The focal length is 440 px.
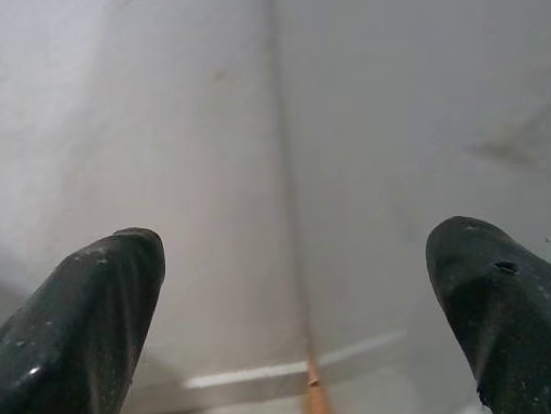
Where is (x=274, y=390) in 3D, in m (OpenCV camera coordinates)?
(-0.001, 0.364, 0.856)

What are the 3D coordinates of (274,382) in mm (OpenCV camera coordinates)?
(-1, 342, 843)

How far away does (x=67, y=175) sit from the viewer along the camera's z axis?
1.859 ft

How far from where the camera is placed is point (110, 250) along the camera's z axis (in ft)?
0.26

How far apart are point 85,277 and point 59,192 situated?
1.876ft

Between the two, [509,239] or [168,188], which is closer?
[509,239]

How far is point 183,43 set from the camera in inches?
19.41

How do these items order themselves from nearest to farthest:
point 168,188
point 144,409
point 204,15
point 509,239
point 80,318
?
point 80,318 → point 509,239 → point 204,15 → point 168,188 → point 144,409

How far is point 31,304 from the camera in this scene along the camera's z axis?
0.06 metres

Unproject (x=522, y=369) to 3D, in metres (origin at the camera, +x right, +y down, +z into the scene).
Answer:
(0.039, 0.026, 0.068)

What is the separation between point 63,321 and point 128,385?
27mm

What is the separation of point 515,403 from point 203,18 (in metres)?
0.49

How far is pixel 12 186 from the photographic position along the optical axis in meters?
0.57

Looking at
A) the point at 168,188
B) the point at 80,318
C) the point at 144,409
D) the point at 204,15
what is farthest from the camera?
the point at 144,409

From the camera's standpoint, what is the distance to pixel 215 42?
495 millimetres

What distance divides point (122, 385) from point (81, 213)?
1.890ft

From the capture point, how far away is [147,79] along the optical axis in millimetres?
510

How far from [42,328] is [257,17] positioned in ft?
1.57

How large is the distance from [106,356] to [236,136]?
0.51 meters

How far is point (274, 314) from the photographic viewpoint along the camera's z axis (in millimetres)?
764

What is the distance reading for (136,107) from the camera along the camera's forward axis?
528mm

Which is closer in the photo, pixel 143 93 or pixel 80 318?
pixel 80 318

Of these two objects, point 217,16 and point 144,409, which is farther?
point 144,409
